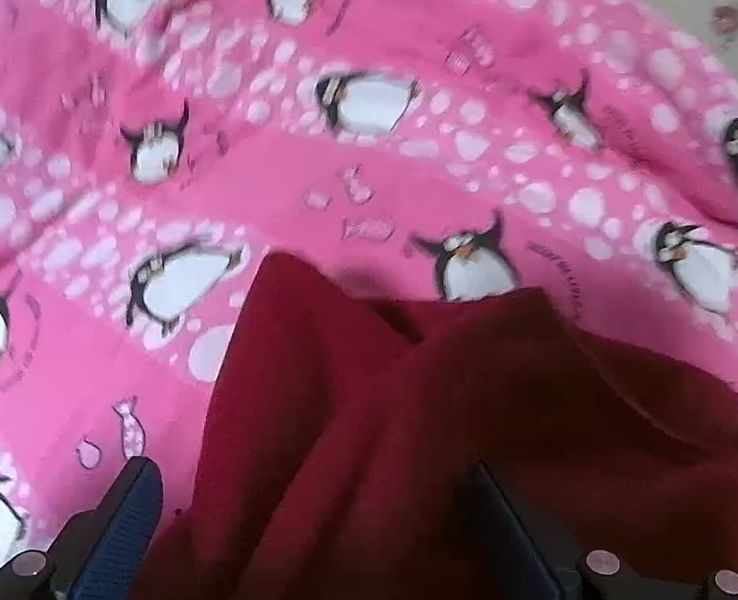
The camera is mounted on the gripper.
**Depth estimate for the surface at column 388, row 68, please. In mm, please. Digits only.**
250

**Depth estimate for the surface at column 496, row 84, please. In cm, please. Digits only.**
24.0

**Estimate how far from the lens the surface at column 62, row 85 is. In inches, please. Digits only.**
9.0

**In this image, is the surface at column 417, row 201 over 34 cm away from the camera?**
Nope

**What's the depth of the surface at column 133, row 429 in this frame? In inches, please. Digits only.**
6.0

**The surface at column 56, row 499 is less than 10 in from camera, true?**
Yep

